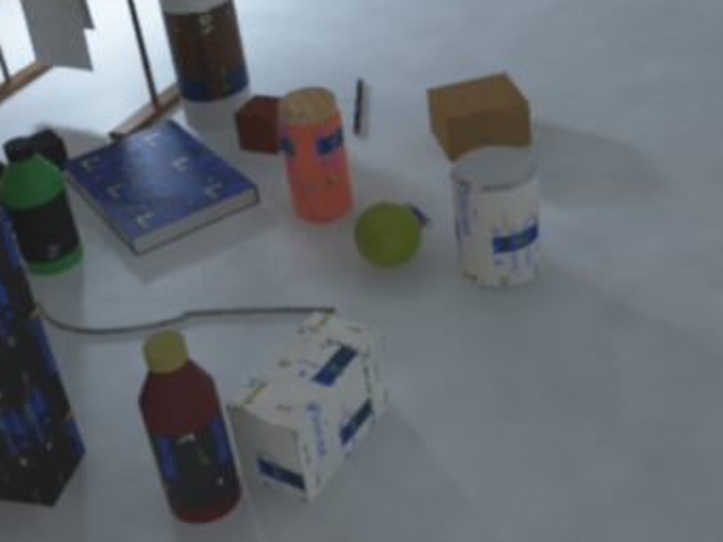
Relative to the camera, the can at (x=497, y=217) sits at a depth of 1.0 m.
The photo places the book at (x=160, y=185) at a depth of 1.2 m.
Given the bottle at (x=196, y=5) and pixel (x=531, y=282), the farther one from the lens is the bottle at (x=196, y=5).
Pixel (x=45, y=138) and pixel (x=238, y=403) differ in depth, and the closer of them is pixel (x=238, y=403).
From the book at (x=160, y=185) to the bottle at (x=196, y=5) it is 0.2 m.
The estimated depth of pixel (x=257, y=66) from the camera is 1.5 m.
Seen from the camera, pixel (x=319, y=193) lies at a depth of 1.1 m.
